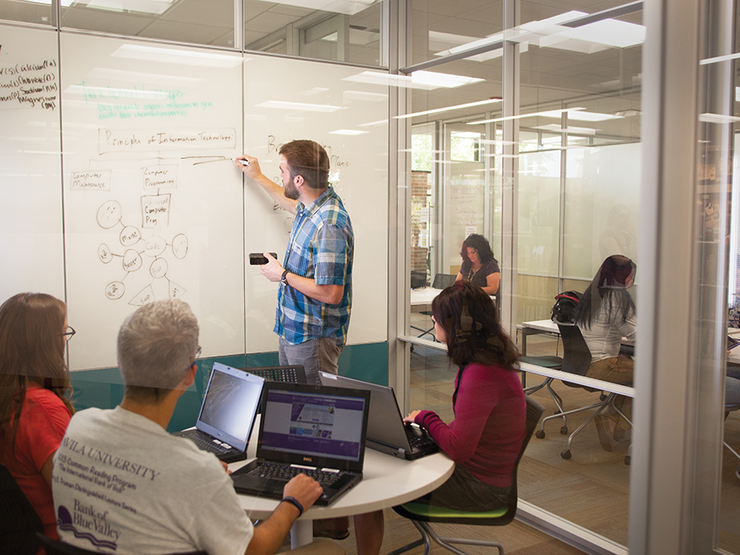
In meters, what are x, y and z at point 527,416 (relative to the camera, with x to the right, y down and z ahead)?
(0.63, 0.55, 2.48)

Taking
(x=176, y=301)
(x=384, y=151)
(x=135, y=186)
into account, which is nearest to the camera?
(x=176, y=301)

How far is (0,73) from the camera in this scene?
2482 millimetres

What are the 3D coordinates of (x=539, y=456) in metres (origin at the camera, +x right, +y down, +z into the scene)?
(0.87, 0.92, 3.19)

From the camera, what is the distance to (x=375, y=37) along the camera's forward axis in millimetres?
3561

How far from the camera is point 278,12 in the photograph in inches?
128

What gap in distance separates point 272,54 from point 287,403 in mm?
1927

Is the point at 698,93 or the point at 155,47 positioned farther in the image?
the point at 155,47

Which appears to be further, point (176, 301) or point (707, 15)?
point (707, 15)

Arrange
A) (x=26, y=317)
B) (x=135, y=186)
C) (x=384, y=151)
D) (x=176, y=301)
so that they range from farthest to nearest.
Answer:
1. (x=384, y=151)
2. (x=135, y=186)
3. (x=26, y=317)
4. (x=176, y=301)

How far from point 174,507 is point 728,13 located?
2.52 metres

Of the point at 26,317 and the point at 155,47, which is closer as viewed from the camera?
the point at 26,317

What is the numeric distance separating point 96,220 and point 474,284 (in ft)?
5.97

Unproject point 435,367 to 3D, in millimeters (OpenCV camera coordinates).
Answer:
(393, 536, 3729)

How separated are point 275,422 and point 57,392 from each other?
0.77 meters

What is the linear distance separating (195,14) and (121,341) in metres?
1.91

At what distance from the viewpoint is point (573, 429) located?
9.94 feet

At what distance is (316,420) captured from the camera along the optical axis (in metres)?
2.05

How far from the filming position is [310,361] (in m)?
3.21

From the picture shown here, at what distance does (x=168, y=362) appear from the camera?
65.8 inches

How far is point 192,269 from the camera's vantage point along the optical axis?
297 cm

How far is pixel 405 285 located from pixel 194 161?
1440mm

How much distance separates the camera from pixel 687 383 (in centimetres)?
247
